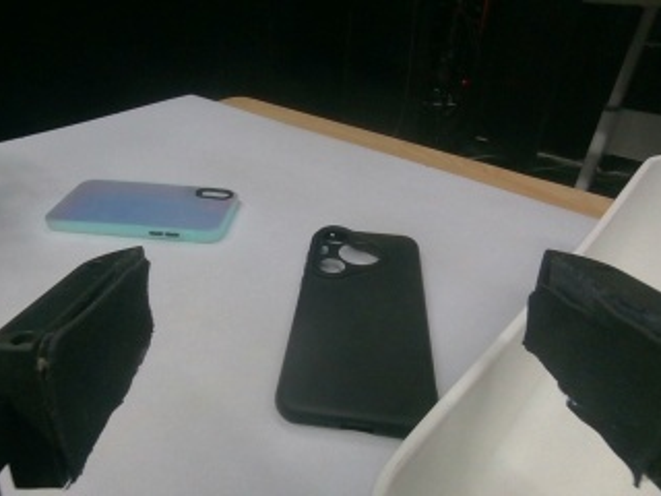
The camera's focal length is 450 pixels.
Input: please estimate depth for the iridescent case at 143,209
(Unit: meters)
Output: 0.359
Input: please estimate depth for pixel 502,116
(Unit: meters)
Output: 1.879
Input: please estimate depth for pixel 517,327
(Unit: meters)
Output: 0.137
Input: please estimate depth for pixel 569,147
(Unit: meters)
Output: 1.998
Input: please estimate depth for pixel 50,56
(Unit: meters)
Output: 1.018
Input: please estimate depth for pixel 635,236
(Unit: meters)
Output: 0.262
